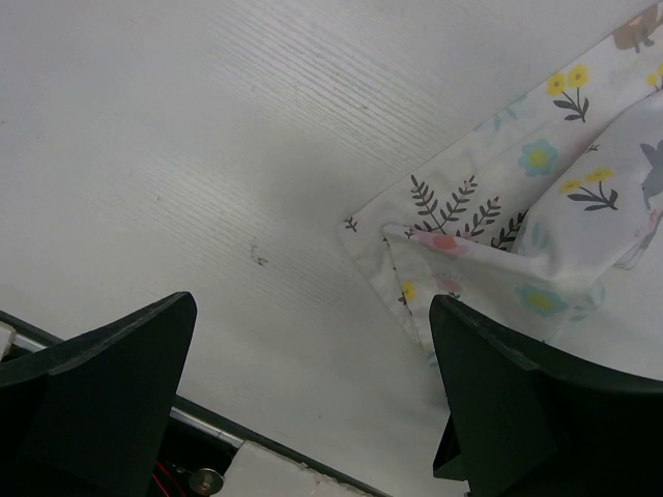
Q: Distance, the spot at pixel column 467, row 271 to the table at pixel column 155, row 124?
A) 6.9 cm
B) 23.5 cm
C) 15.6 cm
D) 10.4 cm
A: B)
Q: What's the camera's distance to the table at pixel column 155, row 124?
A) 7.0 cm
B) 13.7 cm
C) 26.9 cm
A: C)
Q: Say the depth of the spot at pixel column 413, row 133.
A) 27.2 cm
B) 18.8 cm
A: A)
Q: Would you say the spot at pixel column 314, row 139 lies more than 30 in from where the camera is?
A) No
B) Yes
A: A)
